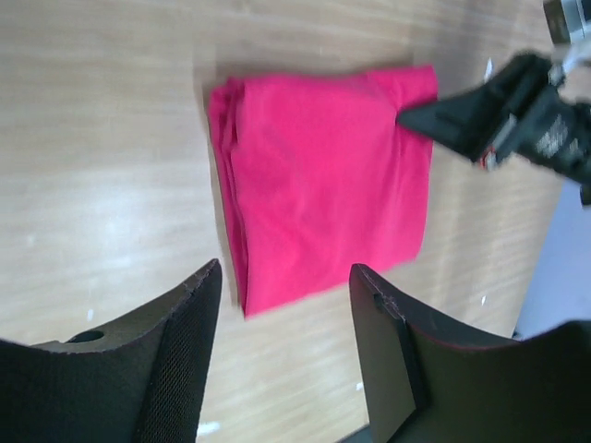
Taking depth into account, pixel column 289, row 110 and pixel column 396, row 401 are 22.1 centimetres apart.
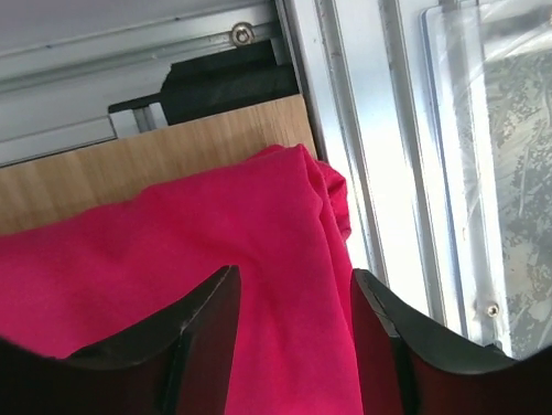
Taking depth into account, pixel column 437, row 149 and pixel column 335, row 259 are 8.4 centimetres apart.
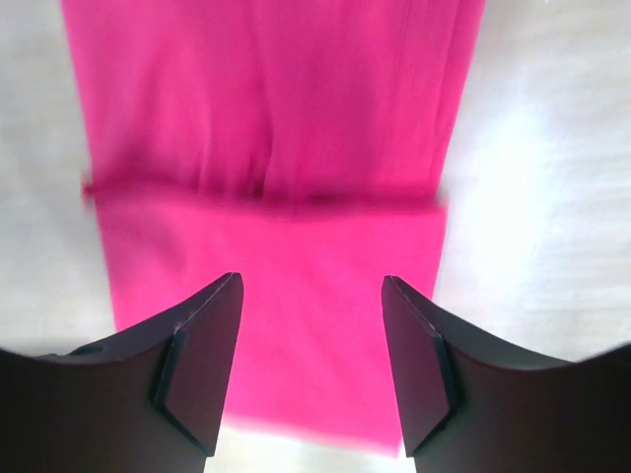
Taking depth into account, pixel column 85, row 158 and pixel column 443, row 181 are 21.7 centimetres apart.
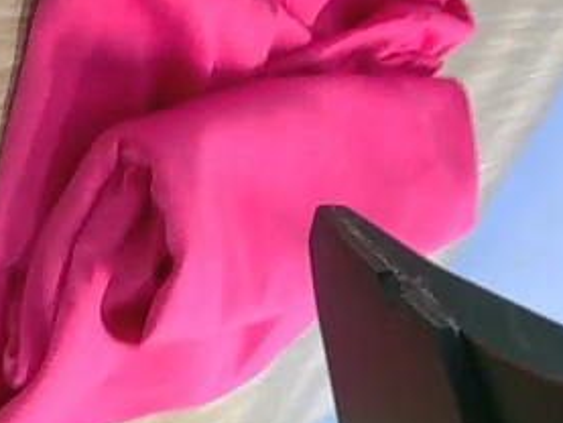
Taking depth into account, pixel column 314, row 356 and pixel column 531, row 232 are 30.8 centimetres apart.
